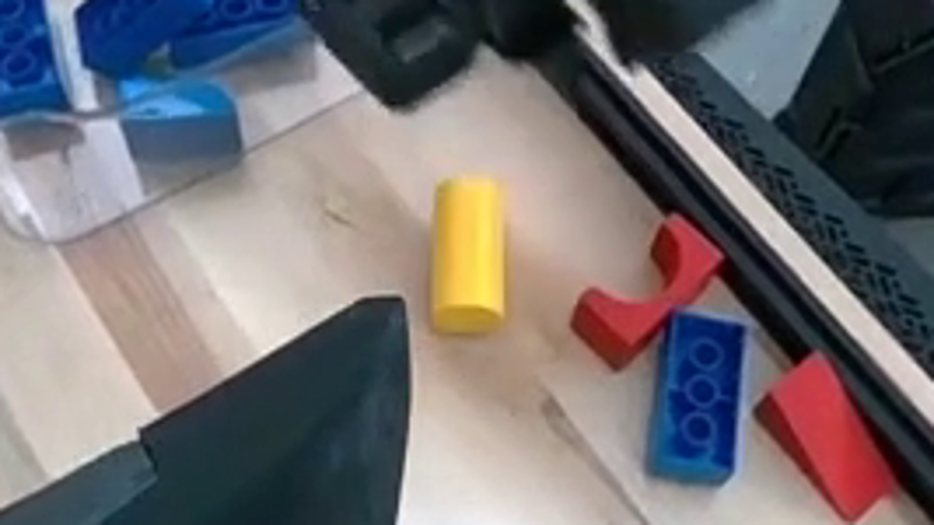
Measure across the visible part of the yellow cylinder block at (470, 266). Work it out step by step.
Real size ≈ 6.7 cm
Opposite edges: (470, 176), (470, 334)
Size in pixels = 334 − 176 = 158 px
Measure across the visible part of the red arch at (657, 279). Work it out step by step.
Real size ≈ 6.6 cm
Opposite edges: (591, 346), (702, 235)
Size in pixels = √((702 − 591)² + (346 − 235)²) = 157 px
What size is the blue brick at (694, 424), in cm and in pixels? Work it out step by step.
Real size ≈ 7.0 cm
Opposite edges: (691, 485), (702, 314)
Size in pixels = √((702 − 691)² + (485 − 314)²) = 171 px
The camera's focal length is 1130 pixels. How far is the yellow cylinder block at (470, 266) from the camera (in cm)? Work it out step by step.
Depth = focal length × real size / size in pixels = 1130 × 6.7 / 158 = 47.9 cm
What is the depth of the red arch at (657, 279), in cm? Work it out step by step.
Depth = focal length × real size / size in pixels = 1130 × 6.6 / 157 = 47.5 cm
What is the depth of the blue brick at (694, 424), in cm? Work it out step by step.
Depth = focal length × real size / size in pixels = 1130 × 7.0 / 171 = 46.3 cm
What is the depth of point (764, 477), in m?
0.459
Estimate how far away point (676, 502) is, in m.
0.448
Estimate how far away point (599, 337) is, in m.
0.466
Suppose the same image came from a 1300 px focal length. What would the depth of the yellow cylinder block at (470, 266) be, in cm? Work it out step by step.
Depth = focal length × real size / size in pixels = 1300 × 6.7 / 158 = 55.1 cm
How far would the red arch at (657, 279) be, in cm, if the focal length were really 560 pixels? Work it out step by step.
Depth = focal length × real size / size in pixels = 560 × 6.6 / 157 = 23.5 cm
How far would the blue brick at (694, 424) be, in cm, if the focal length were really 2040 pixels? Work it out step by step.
Depth = focal length × real size / size in pixels = 2040 × 7.0 / 171 = 83.5 cm
